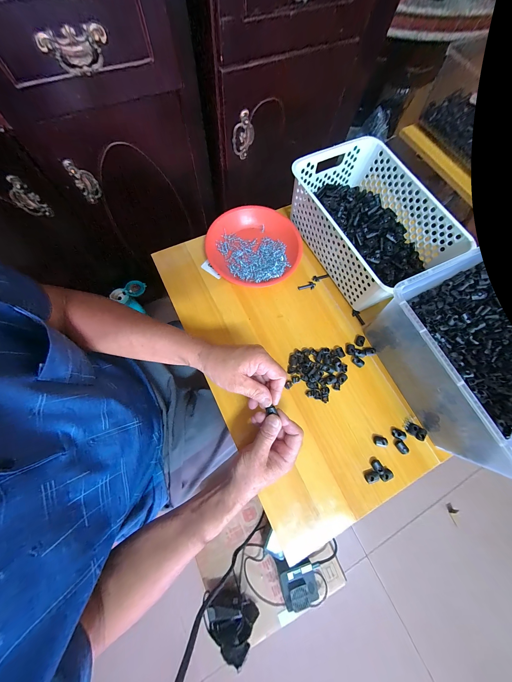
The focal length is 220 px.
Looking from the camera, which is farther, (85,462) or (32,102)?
(32,102)

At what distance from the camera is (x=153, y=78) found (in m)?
0.377

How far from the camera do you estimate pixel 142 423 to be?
0.340 meters

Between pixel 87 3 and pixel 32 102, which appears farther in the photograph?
pixel 32 102

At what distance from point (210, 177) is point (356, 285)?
1.691 ft

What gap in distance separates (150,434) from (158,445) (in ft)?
0.116

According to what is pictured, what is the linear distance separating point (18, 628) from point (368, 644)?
5.321 ft

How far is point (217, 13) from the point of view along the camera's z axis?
333mm

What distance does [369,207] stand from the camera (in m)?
0.476

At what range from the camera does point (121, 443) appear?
0.980 ft

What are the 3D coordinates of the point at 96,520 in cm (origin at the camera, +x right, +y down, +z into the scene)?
(-17.3, 19.5, 24.2)

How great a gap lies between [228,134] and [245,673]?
2.412 m

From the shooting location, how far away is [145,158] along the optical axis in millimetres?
483

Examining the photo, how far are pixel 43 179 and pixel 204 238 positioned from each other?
315 millimetres

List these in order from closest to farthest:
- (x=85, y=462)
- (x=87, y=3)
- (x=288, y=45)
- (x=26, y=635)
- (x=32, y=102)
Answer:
1. (x=26, y=635)
2. (x=85, y=462)
3. (x=87, y=3)
4. (x=32, y=102)
5. (x=288, y=45)

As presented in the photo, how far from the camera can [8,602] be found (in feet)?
0.519

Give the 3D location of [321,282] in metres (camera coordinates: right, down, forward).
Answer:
(0.137, -0.124, 0.469)

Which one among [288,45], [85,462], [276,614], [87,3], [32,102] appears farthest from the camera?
[276,614]

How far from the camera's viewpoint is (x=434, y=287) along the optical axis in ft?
1.338

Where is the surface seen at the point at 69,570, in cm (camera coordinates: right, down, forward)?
(-16.8, 20.7, 20.2)

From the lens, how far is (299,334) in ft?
1.433

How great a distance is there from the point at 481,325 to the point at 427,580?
1.418 meters

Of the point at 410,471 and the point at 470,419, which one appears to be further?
the point at 410,471
